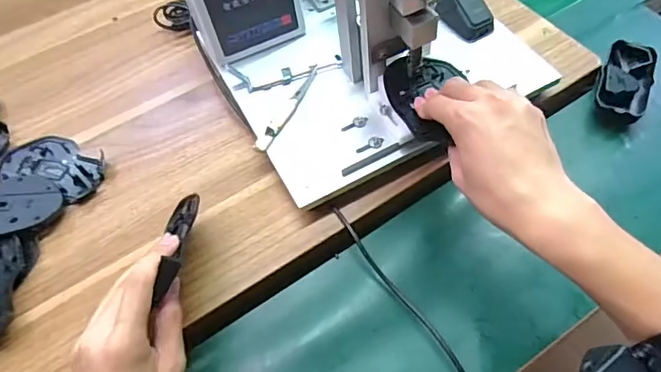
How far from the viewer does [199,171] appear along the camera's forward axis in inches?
20.26

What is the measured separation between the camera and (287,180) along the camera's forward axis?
468mm

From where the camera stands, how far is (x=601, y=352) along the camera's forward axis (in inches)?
12.28

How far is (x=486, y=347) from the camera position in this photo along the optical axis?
0.430 m

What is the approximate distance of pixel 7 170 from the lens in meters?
0.539

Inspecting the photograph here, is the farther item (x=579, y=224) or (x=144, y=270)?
(x=144, y=270)

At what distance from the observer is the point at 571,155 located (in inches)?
20.71

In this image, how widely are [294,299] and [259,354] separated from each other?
0.055 metres

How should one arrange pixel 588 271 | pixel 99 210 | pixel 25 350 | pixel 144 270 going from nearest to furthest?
pixel 588 271 → pixel 144 270 → pixel 25 350 → pixel 99 210

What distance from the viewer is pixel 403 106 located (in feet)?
1.436

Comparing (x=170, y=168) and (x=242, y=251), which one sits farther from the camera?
(x=170, y=168)

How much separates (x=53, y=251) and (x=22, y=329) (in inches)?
2.83

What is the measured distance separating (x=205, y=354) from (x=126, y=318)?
0.117 m

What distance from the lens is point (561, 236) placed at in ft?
1.047

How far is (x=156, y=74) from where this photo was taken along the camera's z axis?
60.5 cm

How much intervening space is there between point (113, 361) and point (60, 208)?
217 mm

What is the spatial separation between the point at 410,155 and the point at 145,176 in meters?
0.267

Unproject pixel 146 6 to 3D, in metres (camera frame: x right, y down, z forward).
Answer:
(-0.240, -0.236, 0.675)

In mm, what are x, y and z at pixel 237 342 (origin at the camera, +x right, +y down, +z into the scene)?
(-80, 136, 445)

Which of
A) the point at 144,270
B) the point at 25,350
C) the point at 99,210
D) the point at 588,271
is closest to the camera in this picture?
the point at 588,271

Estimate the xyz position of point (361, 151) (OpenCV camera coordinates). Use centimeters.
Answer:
(2.9, -3.2, 46.4)

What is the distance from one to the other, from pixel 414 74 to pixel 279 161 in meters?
0.150

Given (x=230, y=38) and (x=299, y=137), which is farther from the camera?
(x=230, y=38)
